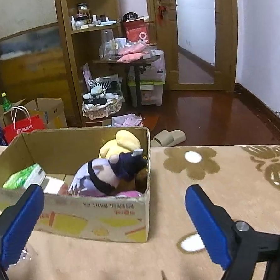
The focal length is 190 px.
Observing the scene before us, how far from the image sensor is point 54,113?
1.14m

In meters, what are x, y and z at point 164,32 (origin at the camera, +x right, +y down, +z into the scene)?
(0.255, -0.988, 1.610)

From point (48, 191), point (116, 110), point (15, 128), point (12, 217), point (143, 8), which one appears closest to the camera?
point (12, 217)

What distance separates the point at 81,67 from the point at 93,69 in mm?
176

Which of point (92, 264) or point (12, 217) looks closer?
point (12, 217)

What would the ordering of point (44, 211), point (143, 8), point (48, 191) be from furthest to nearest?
point (143, 8) > point (48, 191) > point (44, 211)

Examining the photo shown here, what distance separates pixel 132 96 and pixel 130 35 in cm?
52.9

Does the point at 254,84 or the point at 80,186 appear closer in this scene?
the point at 80,186

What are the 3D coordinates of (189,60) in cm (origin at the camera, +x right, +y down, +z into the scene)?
(52.4, -79.8, 182.0)

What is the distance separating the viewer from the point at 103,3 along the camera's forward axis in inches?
46.06

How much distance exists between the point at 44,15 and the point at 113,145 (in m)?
1.21

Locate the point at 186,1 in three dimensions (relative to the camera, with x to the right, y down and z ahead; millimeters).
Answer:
(497, -1307, 1476)

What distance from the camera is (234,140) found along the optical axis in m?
1.27

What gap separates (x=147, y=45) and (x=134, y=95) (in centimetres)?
53.8

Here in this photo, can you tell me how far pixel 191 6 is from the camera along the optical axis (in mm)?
1502

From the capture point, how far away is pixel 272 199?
28.4 cm

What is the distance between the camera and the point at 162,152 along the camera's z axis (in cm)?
42.7

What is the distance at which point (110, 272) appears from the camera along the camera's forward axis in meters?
0.22

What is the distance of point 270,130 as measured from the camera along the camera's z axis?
4.434ft

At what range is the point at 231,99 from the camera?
1825mm

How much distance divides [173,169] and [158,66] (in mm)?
1215

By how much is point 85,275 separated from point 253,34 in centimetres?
203.7
